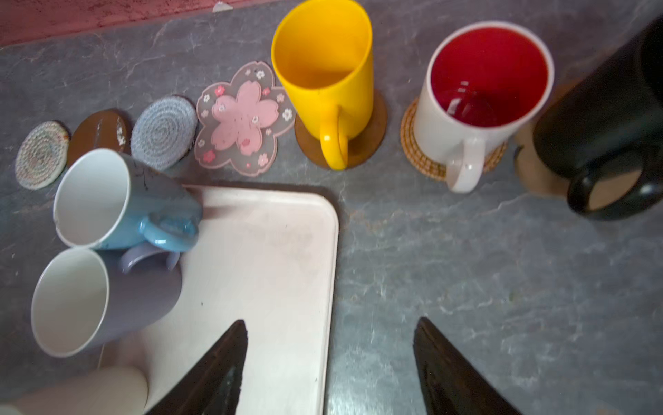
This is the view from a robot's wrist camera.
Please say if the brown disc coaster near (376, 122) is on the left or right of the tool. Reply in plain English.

My answer: right.

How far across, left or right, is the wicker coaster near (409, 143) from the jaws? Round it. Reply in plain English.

4 in right, more or less.

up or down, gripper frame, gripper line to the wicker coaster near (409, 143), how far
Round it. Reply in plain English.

Jog 1 in up.

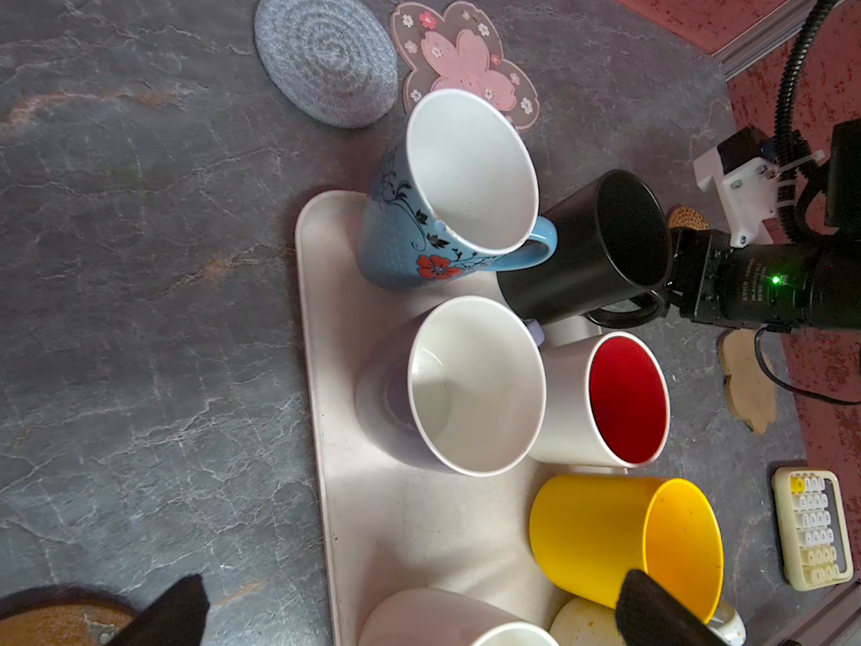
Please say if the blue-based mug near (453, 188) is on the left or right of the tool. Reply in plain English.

My answer: right.

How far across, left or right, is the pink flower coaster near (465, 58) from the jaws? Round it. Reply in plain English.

2 in right, more or less.

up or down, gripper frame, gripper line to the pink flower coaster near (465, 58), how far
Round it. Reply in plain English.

Jog 6 in up.

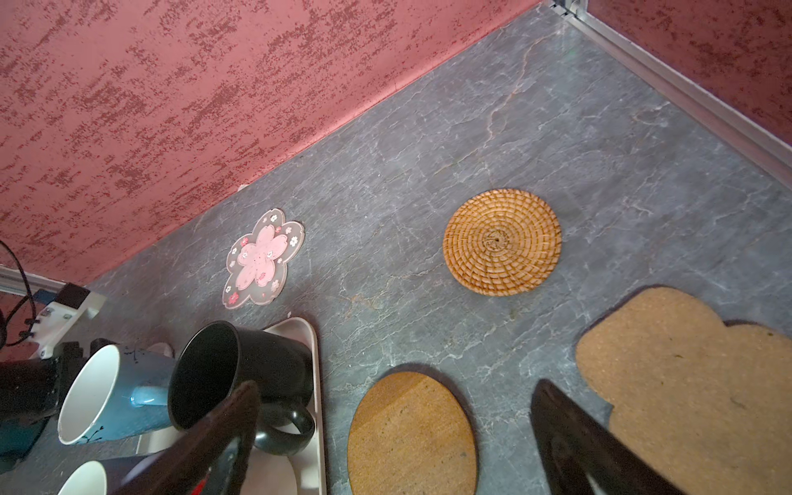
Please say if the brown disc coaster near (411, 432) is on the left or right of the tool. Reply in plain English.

My answer: right.

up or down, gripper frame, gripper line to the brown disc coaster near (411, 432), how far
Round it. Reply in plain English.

Jog 6 in down.

